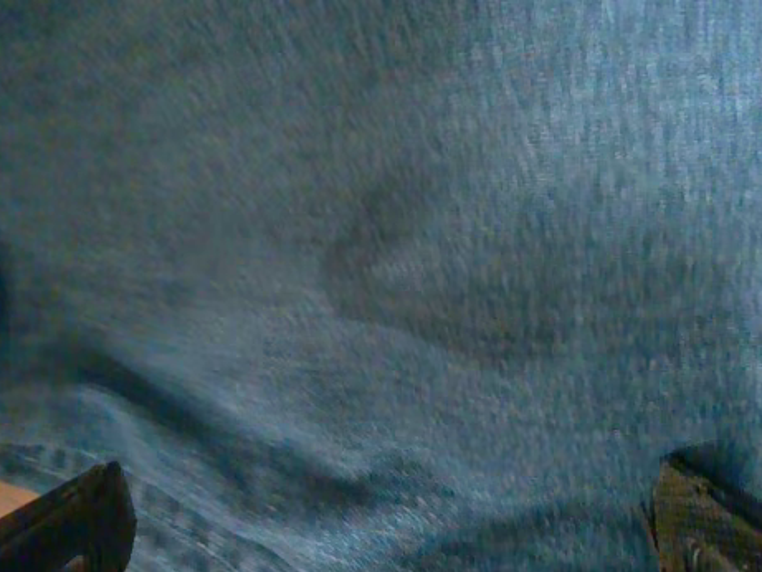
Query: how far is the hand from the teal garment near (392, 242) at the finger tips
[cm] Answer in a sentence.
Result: The gap between the jaw tips and the teal garment near (392, 242) is about 4.6 centimeters.
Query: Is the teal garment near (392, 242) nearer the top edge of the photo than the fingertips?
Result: Yes.
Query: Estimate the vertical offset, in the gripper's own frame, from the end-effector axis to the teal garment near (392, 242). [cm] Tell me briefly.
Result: The gripper should go 3.5 centimeters up.
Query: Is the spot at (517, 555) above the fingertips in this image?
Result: No.
